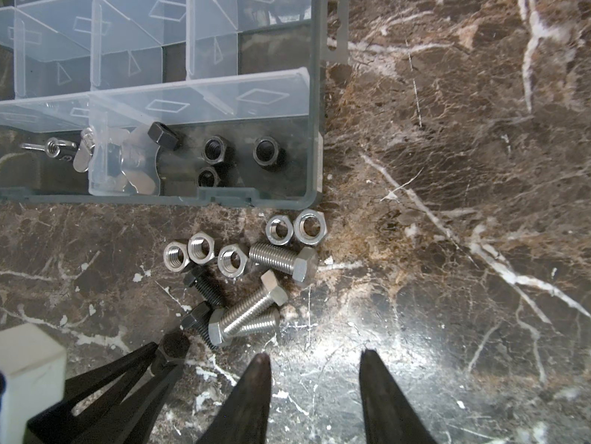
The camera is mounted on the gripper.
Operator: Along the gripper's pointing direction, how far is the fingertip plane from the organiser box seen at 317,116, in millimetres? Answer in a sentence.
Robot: Along the tool axis, the organiser box seen at 317,116 sits beyond the tool tip by 90 millimetres.
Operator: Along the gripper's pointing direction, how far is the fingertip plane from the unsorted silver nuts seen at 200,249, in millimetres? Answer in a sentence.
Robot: Along the tool axis, the unsorted silver nuts seen at 200,249 sits beyond the tool tip by 115 millimetres.
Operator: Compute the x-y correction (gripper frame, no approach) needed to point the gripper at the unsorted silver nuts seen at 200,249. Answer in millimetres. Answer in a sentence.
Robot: Aligning the claw with the unsorted silver nuts seen at 200,249 in gripper coordinates takes 93 millimetres to the left and 24 millimetres down.
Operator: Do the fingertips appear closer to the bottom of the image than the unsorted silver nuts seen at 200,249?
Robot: Yes.
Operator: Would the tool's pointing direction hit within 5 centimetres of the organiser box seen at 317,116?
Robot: No
